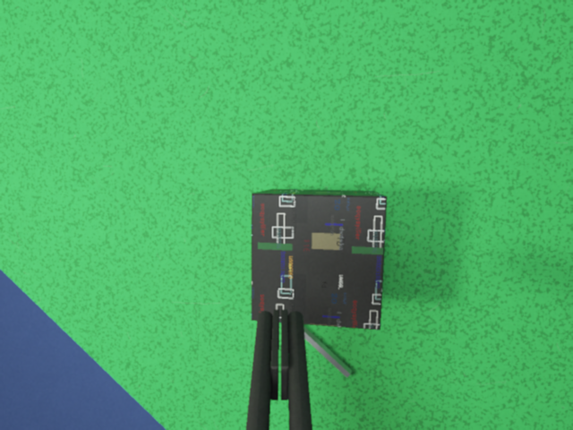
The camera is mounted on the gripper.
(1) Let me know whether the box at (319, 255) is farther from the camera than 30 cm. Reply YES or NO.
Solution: NO
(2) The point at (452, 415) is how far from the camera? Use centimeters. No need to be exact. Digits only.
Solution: 26
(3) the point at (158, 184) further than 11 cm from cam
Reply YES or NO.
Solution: YES
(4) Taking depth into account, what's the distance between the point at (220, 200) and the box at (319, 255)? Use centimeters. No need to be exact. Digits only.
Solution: 11
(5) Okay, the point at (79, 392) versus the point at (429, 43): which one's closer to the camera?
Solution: point at (429, 43)
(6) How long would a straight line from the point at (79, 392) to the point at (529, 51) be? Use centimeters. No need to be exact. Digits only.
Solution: 139
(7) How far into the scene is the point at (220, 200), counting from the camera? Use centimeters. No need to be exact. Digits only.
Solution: 26
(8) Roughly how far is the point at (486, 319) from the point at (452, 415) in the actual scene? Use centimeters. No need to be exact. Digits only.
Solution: 8
